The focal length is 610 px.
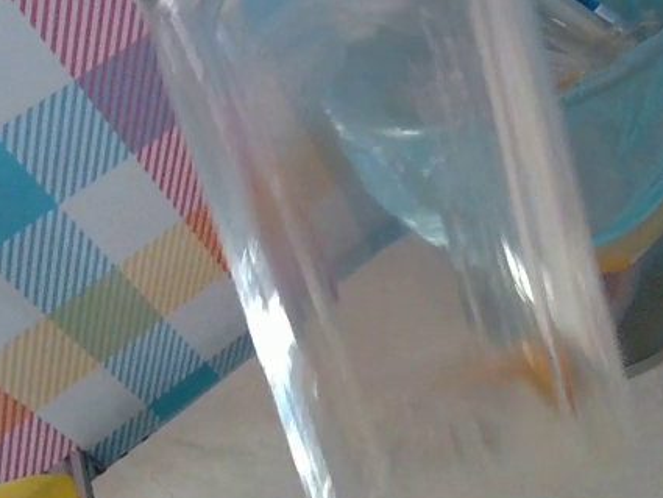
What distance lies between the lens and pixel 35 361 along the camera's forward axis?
2.225 ft

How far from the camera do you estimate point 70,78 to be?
59.0 cm

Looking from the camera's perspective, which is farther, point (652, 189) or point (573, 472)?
point (573, 472)

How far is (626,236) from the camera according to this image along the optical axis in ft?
1.220

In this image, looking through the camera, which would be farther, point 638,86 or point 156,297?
point 156,297

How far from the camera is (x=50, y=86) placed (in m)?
0.585

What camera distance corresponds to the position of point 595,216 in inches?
14.23

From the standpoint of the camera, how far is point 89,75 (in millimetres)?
595

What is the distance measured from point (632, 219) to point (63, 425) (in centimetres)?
65.0

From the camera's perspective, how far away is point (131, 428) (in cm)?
76.6

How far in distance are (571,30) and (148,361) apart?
57.3 centimetres

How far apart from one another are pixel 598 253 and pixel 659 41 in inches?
5.14

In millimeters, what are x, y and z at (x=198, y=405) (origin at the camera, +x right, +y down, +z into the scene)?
(-149, 177, 700)

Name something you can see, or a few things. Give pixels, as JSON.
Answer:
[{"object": "bottle", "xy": [372, 209]}]

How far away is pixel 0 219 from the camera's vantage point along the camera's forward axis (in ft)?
2.001

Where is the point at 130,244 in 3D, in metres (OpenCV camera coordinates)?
(-0.214, -0.004, 0.674)

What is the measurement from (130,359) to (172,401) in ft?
0.283

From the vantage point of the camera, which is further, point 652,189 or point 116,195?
point 116,195
